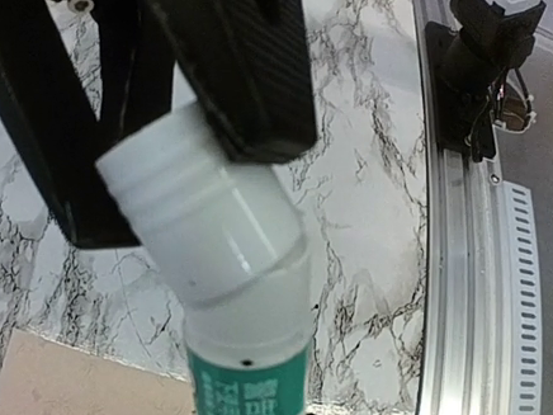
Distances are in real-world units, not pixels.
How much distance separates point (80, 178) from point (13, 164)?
34.2cm

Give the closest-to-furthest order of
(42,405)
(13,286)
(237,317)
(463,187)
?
1. (237,317)
2. (42,405)
3. (13,286)
4. (463,187)

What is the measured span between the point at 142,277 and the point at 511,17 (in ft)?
1.204

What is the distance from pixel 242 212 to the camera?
0.152ft

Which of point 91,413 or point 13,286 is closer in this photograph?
point 91,413

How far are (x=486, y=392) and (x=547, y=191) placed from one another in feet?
0.766

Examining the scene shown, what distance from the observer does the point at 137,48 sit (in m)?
0.075

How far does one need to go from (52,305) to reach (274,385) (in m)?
0.282

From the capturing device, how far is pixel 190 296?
49mm

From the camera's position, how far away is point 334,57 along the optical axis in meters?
0.432

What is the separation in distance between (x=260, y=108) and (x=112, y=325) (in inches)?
11.13

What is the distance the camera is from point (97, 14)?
86 mm

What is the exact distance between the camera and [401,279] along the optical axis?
33.2cm

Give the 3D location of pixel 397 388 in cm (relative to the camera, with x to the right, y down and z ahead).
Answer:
(9.2, 13.4, 29.2)

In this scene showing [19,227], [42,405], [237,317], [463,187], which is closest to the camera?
[237,317]

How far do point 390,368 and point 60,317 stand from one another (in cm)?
24.7

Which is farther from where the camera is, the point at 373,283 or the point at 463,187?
the point at 463,187

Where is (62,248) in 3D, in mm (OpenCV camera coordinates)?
(-164, 31, 300)

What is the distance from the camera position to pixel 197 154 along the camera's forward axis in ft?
0.145

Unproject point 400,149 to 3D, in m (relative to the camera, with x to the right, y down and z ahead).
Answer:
(0.117, -0.055, 0.390)

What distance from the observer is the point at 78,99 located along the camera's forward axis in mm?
54

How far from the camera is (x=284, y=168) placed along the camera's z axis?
0.361 m

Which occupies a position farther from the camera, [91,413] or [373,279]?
[373,279]
